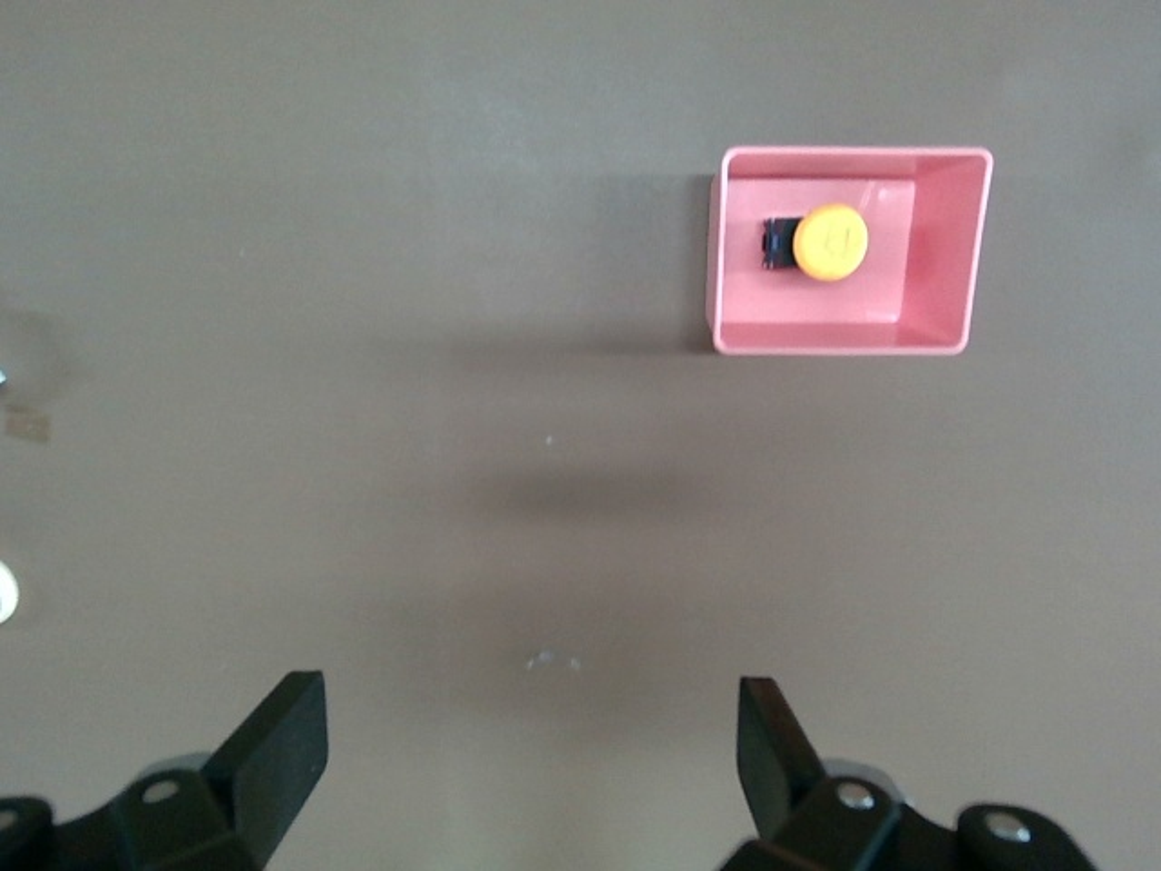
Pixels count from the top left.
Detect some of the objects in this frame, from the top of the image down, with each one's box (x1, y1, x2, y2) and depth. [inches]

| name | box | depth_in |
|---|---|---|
| pink plastic bin | [707, 147, 992, 356] | 17.5 |
| yellow round object | [793, 203, 869, 281] | 14.5 |
| small black object | [762, 218, 802, 269] | 16.1 |
| white round object | [0, 563, 20, 624] | 19.8 |

